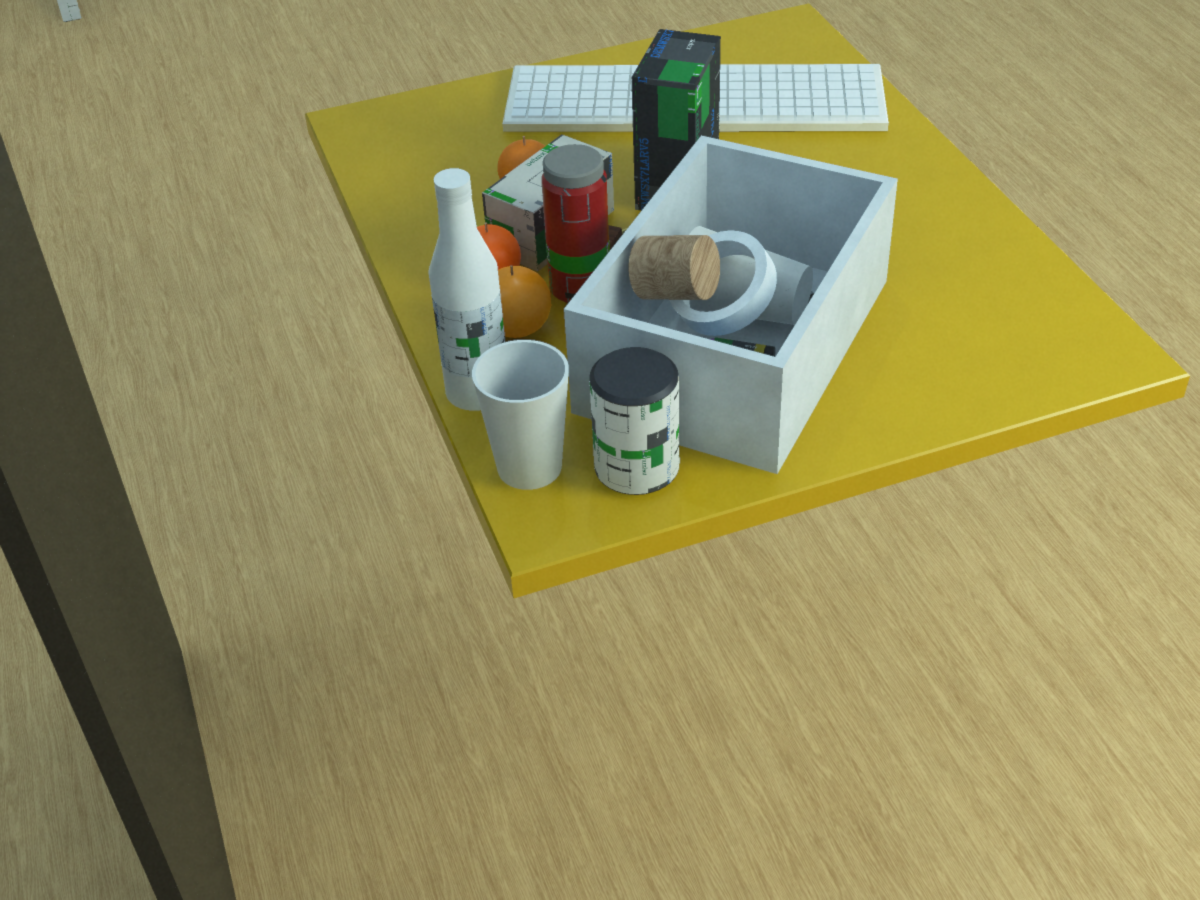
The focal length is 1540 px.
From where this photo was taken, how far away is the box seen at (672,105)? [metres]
1.5 m.
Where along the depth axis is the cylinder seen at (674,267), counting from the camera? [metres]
1.4 m.
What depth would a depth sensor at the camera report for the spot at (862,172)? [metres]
1.5 m.
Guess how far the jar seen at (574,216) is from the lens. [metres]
1.4 m.
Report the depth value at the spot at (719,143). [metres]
1.5 m.
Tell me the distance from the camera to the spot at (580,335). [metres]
1.3 m.
